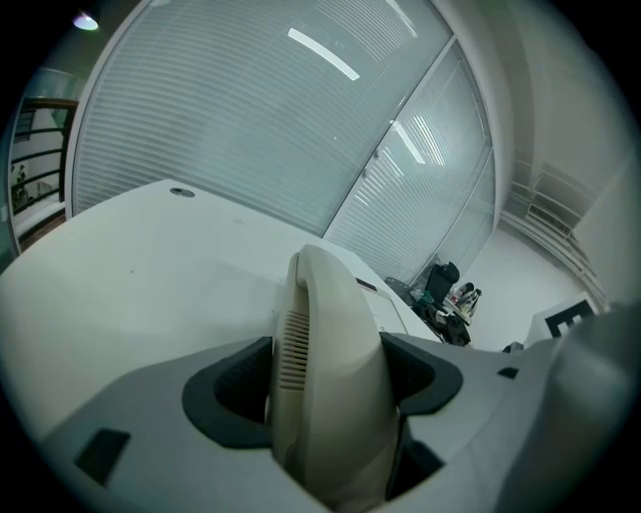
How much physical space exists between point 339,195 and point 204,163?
1.548ft

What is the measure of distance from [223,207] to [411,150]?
0.790 meters

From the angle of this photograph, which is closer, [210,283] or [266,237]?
[210,283]

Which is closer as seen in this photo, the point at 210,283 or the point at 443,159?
the point at 210,283

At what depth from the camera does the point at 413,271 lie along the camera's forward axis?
3.763 feet

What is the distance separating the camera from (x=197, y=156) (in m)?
0.314

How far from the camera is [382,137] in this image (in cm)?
48.4

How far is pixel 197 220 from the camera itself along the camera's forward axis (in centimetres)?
22.6

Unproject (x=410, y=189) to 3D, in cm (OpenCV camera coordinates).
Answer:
(45.2, -35.2, 67.8)

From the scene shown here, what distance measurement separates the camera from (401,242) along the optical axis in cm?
87.5

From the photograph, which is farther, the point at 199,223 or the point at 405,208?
the point at 405,208

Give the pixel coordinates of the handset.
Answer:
[331,351]

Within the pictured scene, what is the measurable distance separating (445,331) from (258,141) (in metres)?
1.015

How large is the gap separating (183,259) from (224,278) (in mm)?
59

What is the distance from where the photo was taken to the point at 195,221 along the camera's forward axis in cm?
22.0

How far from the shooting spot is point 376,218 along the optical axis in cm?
69.6

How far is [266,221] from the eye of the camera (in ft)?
1.345

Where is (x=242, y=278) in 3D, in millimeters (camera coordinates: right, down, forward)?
(-105, 27, 186)
